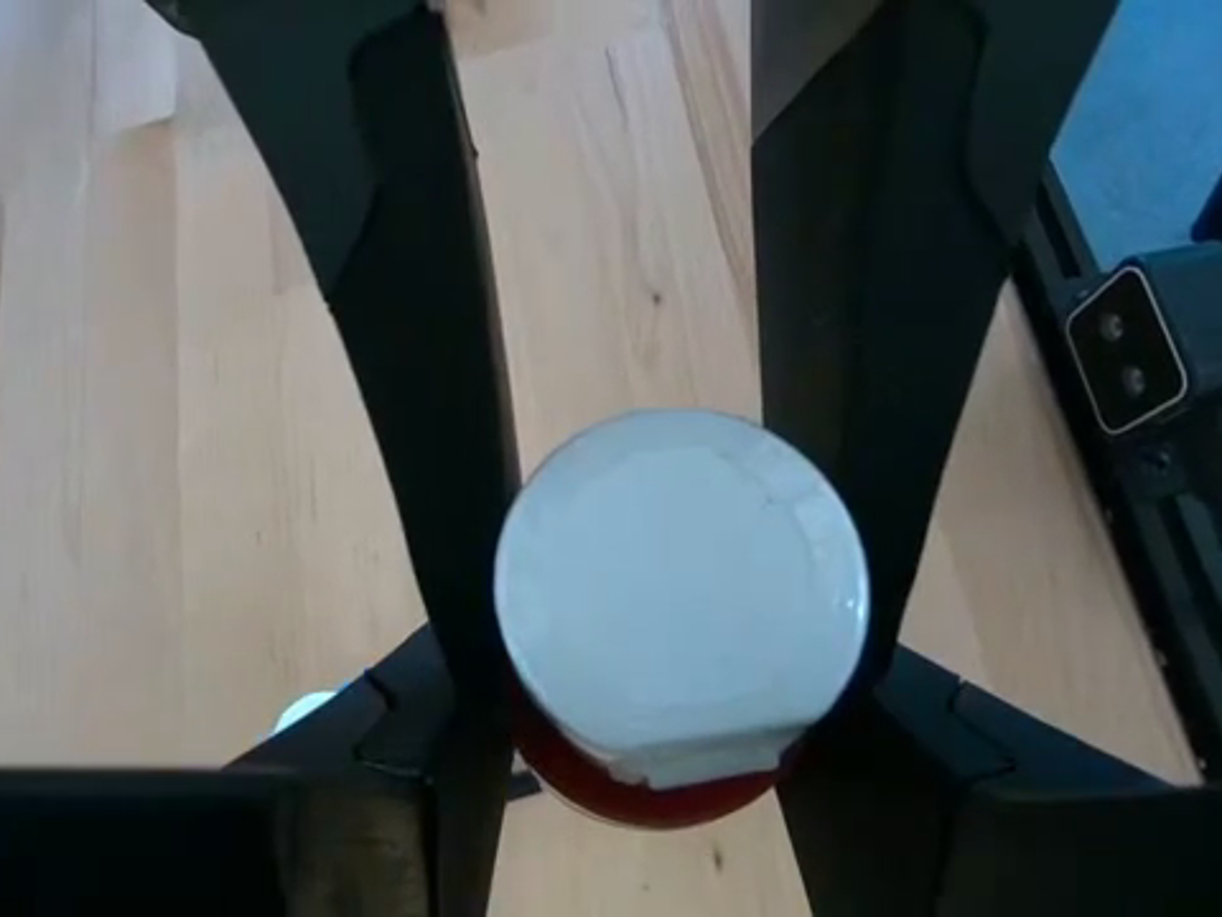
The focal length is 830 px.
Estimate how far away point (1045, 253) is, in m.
0.298
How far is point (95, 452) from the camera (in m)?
0.363
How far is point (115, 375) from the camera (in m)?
0.374
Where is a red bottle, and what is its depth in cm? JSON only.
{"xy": [663, 765], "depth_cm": 6.0}
